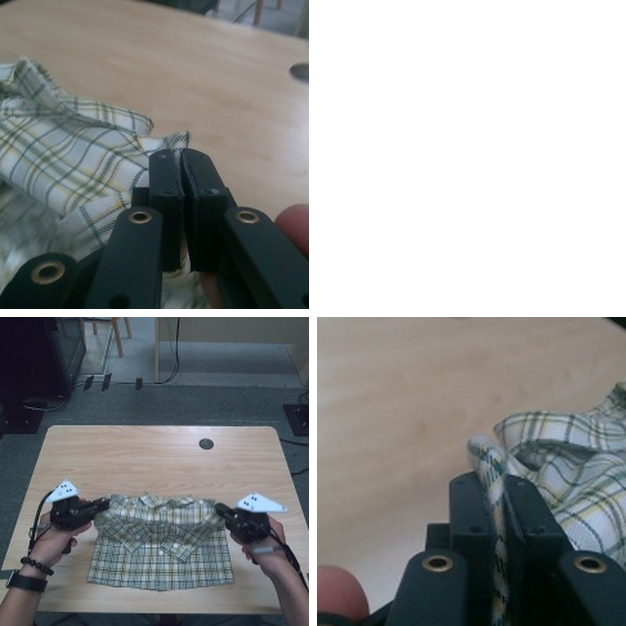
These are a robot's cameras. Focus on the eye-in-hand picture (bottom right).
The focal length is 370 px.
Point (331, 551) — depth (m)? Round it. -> 0.20 m.
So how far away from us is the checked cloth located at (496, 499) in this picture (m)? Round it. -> 0.10 m.
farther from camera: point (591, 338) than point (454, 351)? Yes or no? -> Yes.
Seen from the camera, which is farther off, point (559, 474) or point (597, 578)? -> Point (559, 474).
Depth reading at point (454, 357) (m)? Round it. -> 0.38 m.
